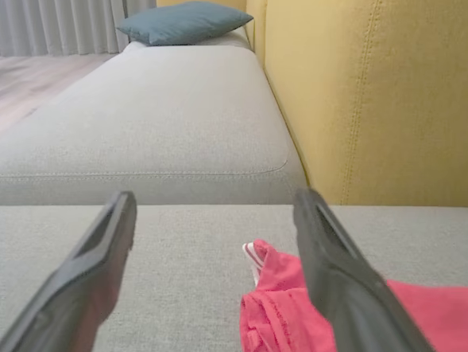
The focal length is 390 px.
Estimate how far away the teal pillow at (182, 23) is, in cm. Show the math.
True span ≈ 52.9 cm
Opposite edges: (126, 34), (245, 13)
Span in pixels = √((245 - 126)² + (34 - 13)²) = 121 px
Distance from the camera = focal length × true span / span in pixels = 390 × 52.9 / 121 = 170.5 cm
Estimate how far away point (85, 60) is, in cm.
337.9
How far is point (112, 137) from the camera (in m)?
0.645
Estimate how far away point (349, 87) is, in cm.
48.4
